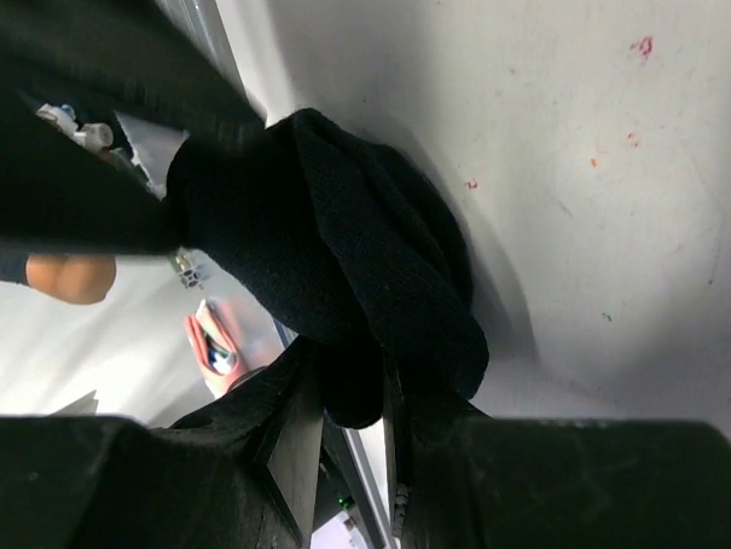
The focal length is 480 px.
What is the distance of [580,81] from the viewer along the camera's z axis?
67mm

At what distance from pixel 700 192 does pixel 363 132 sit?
8.2 cm

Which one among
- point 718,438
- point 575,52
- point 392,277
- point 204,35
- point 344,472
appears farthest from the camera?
point 344,472

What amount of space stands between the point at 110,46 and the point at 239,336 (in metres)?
0.643

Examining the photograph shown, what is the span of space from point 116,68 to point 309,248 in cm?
5.5

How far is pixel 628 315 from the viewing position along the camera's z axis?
79 mm

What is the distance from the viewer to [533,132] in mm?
78

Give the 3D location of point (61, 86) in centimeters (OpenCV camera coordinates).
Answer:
(-4.7, -2.9, 7.3)

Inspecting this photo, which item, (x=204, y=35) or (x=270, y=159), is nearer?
(x=270, y=159)

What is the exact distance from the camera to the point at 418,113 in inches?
3.96

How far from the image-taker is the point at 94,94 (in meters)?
0.076

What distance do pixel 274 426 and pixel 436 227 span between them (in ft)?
0.184

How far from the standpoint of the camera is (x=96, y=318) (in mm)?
1214

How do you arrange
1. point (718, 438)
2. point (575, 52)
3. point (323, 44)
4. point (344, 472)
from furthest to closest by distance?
point (344, 472)
point (323, 44)
point (575, 52)
point (718, 438)

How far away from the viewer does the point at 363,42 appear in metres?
0.106

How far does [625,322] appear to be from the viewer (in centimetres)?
8.0

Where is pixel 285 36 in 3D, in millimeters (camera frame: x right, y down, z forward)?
(-23, -68, 135)

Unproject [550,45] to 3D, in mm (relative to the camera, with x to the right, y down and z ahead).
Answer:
(27, -33, 68)

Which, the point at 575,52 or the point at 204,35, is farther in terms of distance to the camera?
the point at 204,35

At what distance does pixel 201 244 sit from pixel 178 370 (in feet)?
3.824

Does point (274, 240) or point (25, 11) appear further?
point (274, 240)

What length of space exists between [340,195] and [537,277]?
44mm

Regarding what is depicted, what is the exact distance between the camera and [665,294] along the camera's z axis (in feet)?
0.233
